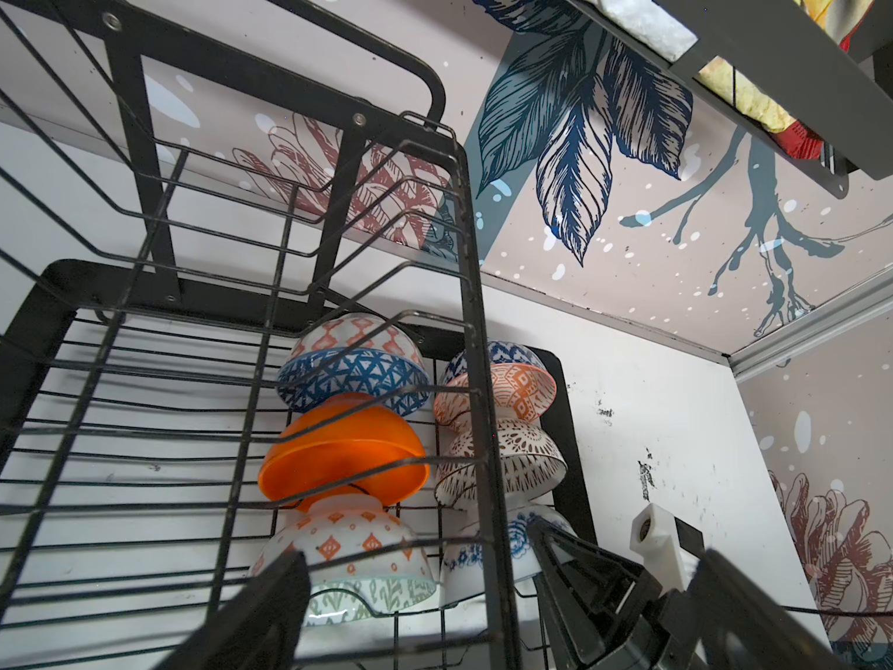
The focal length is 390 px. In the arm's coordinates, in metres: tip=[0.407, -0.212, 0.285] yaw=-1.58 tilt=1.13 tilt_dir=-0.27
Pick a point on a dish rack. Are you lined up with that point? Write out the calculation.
Dish rack: pixel (108, 520)
Going straight down, the gripper lands at: (315, 614)
Gap right in the picture: about -0.140 m
Gap up in the picture: about 0.048 m
Picture right, in the arm's axes = (cos(yaw), sin(yaw)) = (cos(-1.58), sin(-1.58)) = (-0.009, -1.000)
Picture up, in the arm's axes = (-sin(yaw), cos(yaw)) = (1.000, -0.009)
Move = gap right * picture right + gap up * picture up = -0.140 * (-0.009, -1.000) + 0.048 * (1.000, -0.009) = (0.049, 0.140) m
Goal = tip + move = (0.407, -0.212) + (0.049, 0.140) = (0.456, -0.072) m
Distance to move = sqrt(0.049^2 + 0.140^2) = 0.148 m
Lined up (within 0.02 m)? 0.148 >= 0.02, so no
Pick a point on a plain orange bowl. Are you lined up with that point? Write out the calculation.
Plain orange bowl: pixel (369, 440)
Going straight down, the gripper lands at: (315, 614)
Gap right in the picture: about -0.005 m, after correcting for the viewing angle (in raw pixels, the point is right of the landing spot)
Gap up in the picture: about 0.082 m
Picture right, in the arm's axes = (cos(yaw), sin(yaw)) = (cos(-1.58), sin(-1.58)) = (-0.009, -1.000)
Picture up, in the arm's axes = (-sin(yaw), cos(yaw)) = (1.000, -0.009)
Move = gap right * picture right + gap up * picture up = -0.005 * (-0.009, -1.000) + 0.082 * (1.000, -0.009) = (0.082, 0.004) m
Goal = tip + move = (0.407, -0.212) + (0.082, 0.004) = (0.489, -0.208) m
Distance to move = sqrt(0.082^2 + 0.004^2) = 0.082 m
Lined up (within 0.02 m)? 0.082 >= 0.02, so no
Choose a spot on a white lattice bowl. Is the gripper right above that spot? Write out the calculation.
White lattice bowl: pixel (389, 571)
Going straight down, the gripper lands at: (315, 614)
Gap right in the picture: about 0.019 m
Gap up in the picture: about 0.015 m
Picture right, in the arm's axes = (cos(yaw), sin(yaw)) = (cos(-1.58), sin(-1.58)) = (-0.009, -1.000)
Picture up, in the arm's axes = (-sin(yaw), cos(yaw)) = (1.000, -0.009)
Move = gap right * picture right + gap up * picture up = 0.019 * (-0.009, -1.000) + 0.015 * (1.000, -0.009) = (0.015, -0.019) m
Goal = tip + move = (0.407, -0.212) + (0.015, -0.019) = (0.422, -0.231) m
Distance to move = sqrt(0.015^2 + (-0.019)^2) = 0.024 m
Lined up (within 0.02 m)? 0.024 >= 0.02, so no
